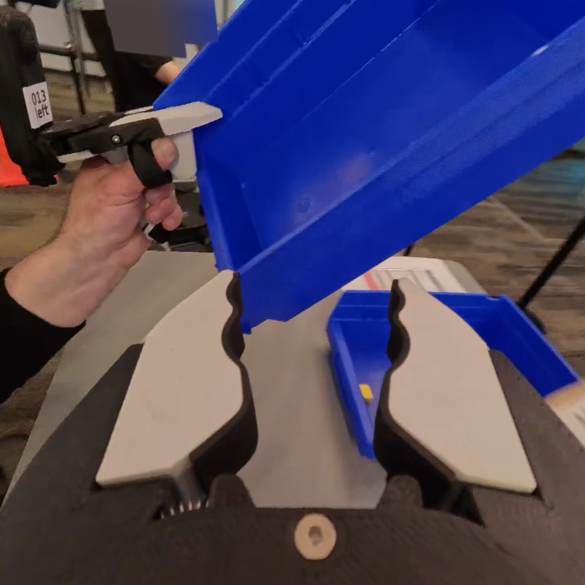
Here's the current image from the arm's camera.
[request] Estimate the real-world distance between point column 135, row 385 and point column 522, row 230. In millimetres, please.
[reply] 3664 mm
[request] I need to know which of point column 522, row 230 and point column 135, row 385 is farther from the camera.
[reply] Point column 522, row 230
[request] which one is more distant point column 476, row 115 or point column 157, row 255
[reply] Point column 157, row 255
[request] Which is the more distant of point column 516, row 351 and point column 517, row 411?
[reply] Point column 516, row 351
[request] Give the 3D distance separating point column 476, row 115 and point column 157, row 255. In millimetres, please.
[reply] 601 mm
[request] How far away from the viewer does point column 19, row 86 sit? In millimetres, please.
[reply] 280 mm
